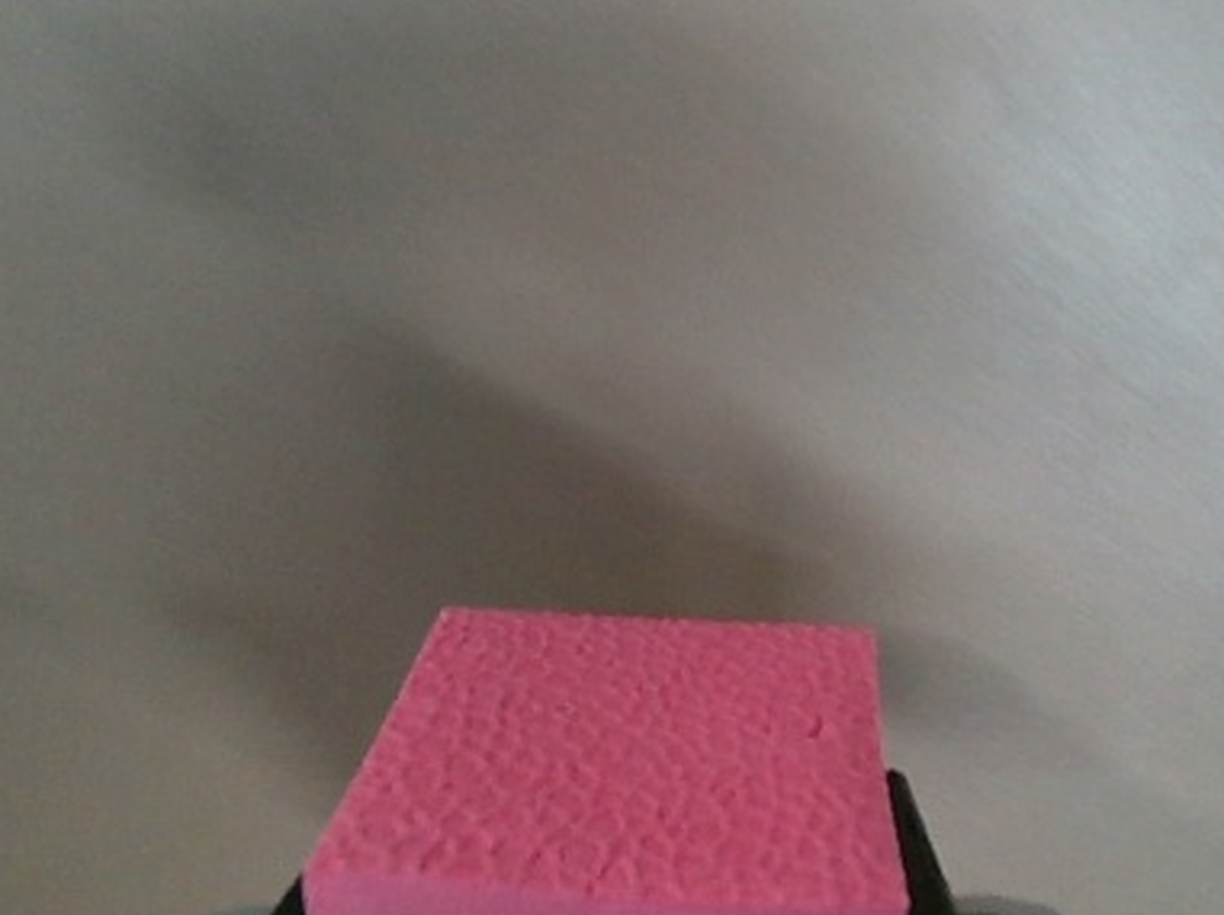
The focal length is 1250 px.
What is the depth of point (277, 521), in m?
0.20
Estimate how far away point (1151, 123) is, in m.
0.17
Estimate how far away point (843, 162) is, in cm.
17.8
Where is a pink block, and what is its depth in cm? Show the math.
Pixel: (605, 903)
Endpoints: (306, 873), (901, 873)
Apparent size = 901 - 306 = 595 px
True size: about 5.8 cm
Distance = focal length * true size / apparent size = 1250 * 5.8 / 595 = 12.2 cm
